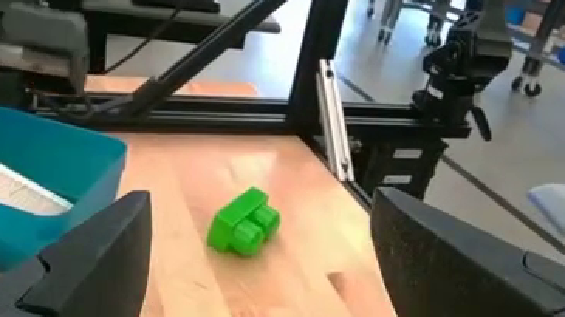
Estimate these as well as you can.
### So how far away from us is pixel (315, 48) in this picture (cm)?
61.4 centimeters, roughly.

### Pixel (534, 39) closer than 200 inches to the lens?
Yes.

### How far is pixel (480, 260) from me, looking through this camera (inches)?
Pixel (480, 260) sits about 3.0 inches away.

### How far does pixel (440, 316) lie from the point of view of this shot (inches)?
Close to 3.4 inches.

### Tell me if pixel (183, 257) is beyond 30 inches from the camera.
No.

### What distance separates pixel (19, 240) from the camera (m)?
It's roughly 0.316 meters from the lens.

